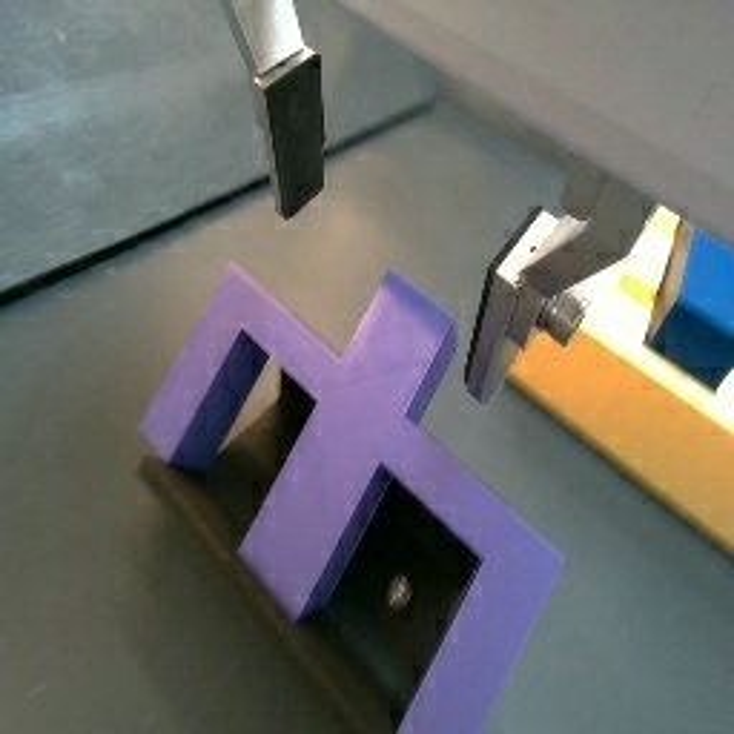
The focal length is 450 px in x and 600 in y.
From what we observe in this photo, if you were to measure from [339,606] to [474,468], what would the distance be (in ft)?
0.335

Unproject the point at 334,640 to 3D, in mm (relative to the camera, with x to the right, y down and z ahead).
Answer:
(-10, 80, 173)

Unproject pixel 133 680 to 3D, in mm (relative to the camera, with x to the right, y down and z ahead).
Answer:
(-85, 89, 166)

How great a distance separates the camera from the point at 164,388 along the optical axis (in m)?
0.191

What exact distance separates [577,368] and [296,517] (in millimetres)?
187

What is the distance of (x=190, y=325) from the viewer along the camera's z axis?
10.78 inches

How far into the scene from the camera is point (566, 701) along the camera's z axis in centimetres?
19.1

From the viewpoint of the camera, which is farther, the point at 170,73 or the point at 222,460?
the point at 170,73

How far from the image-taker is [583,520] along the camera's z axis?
9.68 inches

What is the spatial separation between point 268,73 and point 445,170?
14.19 inches

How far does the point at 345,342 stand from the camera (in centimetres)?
29.2

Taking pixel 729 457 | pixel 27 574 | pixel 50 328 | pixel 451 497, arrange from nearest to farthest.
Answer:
pixel 451 497
pixel 27 574
pixel 729 457
pixel 50 328

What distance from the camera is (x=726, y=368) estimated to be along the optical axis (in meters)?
0.232

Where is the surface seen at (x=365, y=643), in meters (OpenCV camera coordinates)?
(0.003, 0.086, 0.183)

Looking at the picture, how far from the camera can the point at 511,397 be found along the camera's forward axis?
0.953ft

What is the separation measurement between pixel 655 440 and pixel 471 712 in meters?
0.181

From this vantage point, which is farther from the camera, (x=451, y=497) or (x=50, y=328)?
(x=50, y=328)

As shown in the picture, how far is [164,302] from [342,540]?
0.183 m

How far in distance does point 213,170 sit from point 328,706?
0.979ft

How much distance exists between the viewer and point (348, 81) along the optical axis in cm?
45.8

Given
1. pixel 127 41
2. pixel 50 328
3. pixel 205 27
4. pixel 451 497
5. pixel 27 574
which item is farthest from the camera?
pixel 205 27

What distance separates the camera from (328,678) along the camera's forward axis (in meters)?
0.143

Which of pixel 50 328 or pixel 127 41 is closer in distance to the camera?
pixel 50 328
